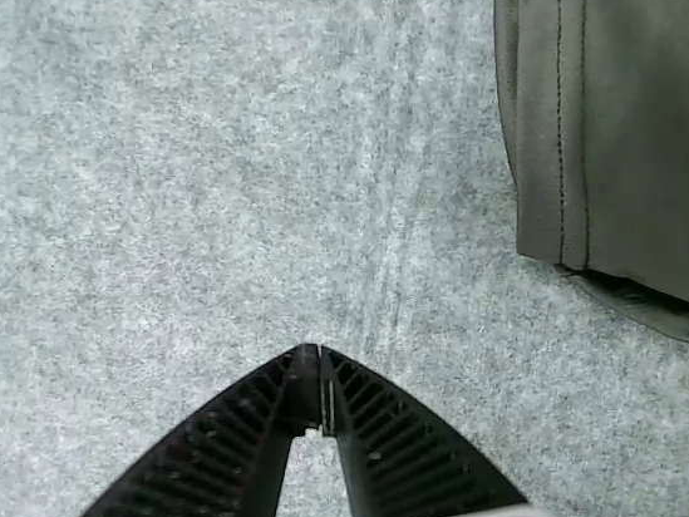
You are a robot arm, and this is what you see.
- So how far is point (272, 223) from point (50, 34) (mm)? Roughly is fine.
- 99 mm
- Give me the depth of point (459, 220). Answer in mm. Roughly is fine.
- 191 mm
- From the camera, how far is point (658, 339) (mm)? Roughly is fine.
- 190 mm
